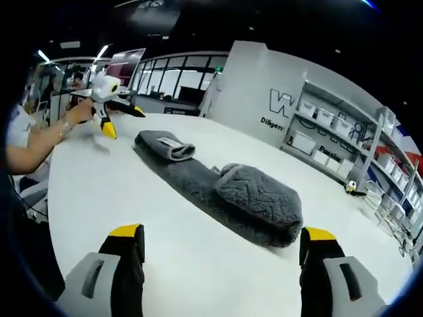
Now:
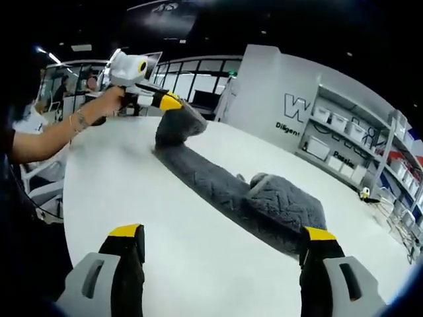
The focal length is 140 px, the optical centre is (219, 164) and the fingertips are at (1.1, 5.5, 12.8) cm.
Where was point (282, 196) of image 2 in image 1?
[252, 185]
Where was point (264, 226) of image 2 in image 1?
[233, 216]
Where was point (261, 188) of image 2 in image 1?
[229, 178]
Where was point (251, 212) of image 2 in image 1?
[221, 203]
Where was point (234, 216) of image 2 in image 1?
[205, 207]
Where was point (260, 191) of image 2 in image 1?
[228, 181]
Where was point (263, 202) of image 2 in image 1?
[232, 192]
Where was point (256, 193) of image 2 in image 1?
[224, 182]
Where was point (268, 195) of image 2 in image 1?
[237, 185]
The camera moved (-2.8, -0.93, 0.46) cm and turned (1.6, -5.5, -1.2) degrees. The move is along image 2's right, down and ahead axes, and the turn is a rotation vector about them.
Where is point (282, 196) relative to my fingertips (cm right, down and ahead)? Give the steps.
Same point in image 1: (252, 185)
Lens distortion: too large to triangulate
Depth ≈ 19.2 cm
Right of the camera ≈ 9.5 cm
Down from the camera ≈ 4.8 cm
From the fingertips = (right, down, depth) − fingertips = (9.5, 4.8, 19.2) − (1.1, 5.5, 12.8) = (8.4, -0.7, 6.4) cm
Between the fingers? no
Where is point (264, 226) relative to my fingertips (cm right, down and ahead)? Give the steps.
Same point in image 1: (233, 216)
Lens distortion: too large to triangulate
Depth ≈ 19.0 cm
Right of the camera ≈ 6.8 cm
Down from the camera ≈ 9.3 cm
From the fingertips = (right, down, depth) − fingertips = (6.8, 9.3, 19.0) − (1.1, 5.5, 12.8) = (5.7, 3.8, 6.2) cm
Between the fingers? no
